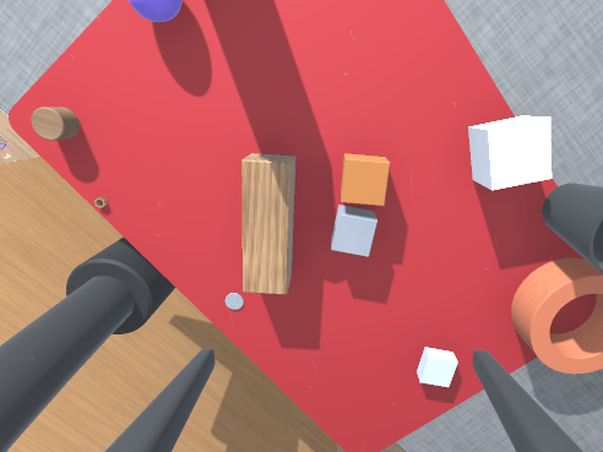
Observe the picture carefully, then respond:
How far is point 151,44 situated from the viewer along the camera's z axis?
0.382 m

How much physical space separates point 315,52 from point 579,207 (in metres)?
0.271

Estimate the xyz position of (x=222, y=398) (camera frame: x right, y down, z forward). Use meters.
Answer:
(-0.154, 0.341, 0.784)

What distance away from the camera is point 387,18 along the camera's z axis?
359mm

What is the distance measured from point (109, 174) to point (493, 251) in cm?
40.3

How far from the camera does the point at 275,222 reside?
1.212 ft

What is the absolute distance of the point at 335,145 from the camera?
39.3 cm

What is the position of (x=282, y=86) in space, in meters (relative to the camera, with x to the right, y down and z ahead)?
(-0.016, -0.129, 0.382)

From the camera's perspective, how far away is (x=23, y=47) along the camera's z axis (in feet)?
1.288

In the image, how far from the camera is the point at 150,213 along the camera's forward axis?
16.88 inches

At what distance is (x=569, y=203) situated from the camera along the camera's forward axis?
13.57 inches

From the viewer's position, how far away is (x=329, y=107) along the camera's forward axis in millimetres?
384
